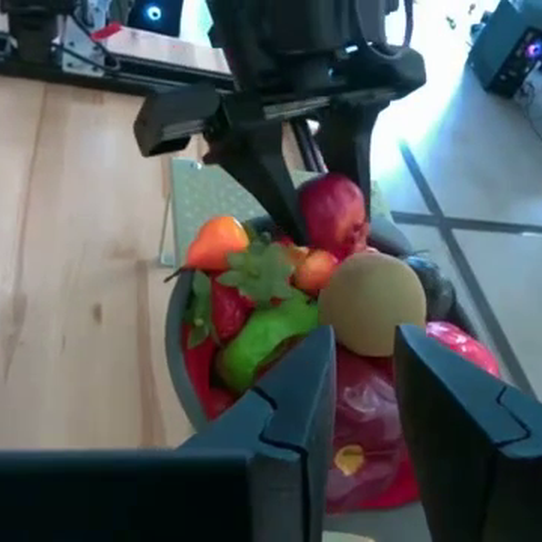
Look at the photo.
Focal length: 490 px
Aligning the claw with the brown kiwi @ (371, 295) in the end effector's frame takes 9 mm right and 35 mm down.
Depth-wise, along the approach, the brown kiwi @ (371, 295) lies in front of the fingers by 110 mm.
